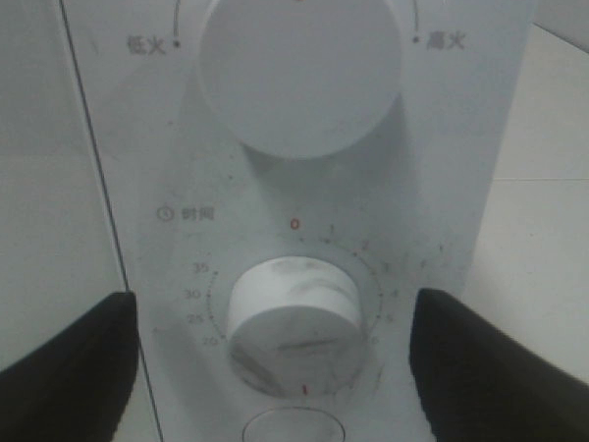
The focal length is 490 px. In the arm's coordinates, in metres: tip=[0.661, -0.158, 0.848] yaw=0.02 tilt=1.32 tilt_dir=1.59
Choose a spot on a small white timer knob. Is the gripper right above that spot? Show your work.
Small white timer knob: at (294, 320)
Going straight down, the gripper lands at: (275, 325)
Error right in the image ≈ 0.004 m
Error up in the image ≈ -0.001 m
Image right, in the arm's axes = (cos(yaw), sin(yaw)) = (cos(0.02), sin(0.02)) = (1.000, 0.020)
Image up, in the arm's axes = (-sin(yaw), cos(yaw)) = (-0.020, 1.000)
Move = error right × image right + error up × image up = 0.004 × (1.000, 0.020) + (-0.001) × (-0.020, 1.000) = (0.004, -0.001) m
Goal = tip + move = (0.661, -0.158) + (0.004, -0.001) = (0.665, -0.159) m
Length of the move = √(0.004² + (-0.001)²) = 0.004 m
Lined up (within 0.02 m)? 0.004 < 0.02, so yes
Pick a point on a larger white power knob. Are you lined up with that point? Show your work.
Larger white power knob: at (299, 64)
Going straight down, the gripper lands at: (275, 325)
Error right in the image ≈ 0.001 m
Error up in the image ≈ 0.003 m
Image right, in the arm's axes = (cos(yaw), sin(yaw)) = (cos(0.02), sin(0.02)) = (1.000, 0.020)
Image up, in the arm's axes = (-sin(yaw), cos(yaw)) = (-0.020, 1.000)
Move = error right × image right + error up × image up = 0.001 × (1.000, 0.020) + 0.003 × (-0.020, 1.000) = (0.001, 0.003) m
Goal = tip + move = (0.661, -0.158) + (0.001, 0.003) = (0.662, -0.155) m
Length of the move = √(0.001² + 0.003²) = 0.003 m
Lined up (within 0.02 m)? 0.003 < 0.02, so yes
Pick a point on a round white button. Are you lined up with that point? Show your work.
Round white button: at (294, 434)
Going straight down, the gripper lands at: (275, 325)
Error right in the image ≈ 0.009 m
Error up in the image ≈ 0.011 m, ignoring height (the point only appears below the landing spot because of the viewpoint)
Image right, in the arm's axes = (cos(yaw), sin(yaw)) = (cos(0.02), sin(0.02)) = (1.000, 0.020)
Image up, in the arm's axes = (-sin(yaw), cos(yaw)) = (-0.020, 1.000)
Move = error right × image right + error up × image up = 0.009 × (1.000, 0.020) + 0.011 × (-0.020, 1.000) = (0.009, 0.011) m
Goal = tip + move = (0.661, -0.158) + (0.009, 0.011) = (0.670, -0.147) m
Length of the move = √(0.009² + 0.011²) = 0.014 m
Lined up (within 0.02 m)? 0.014 < 0.02, so yes
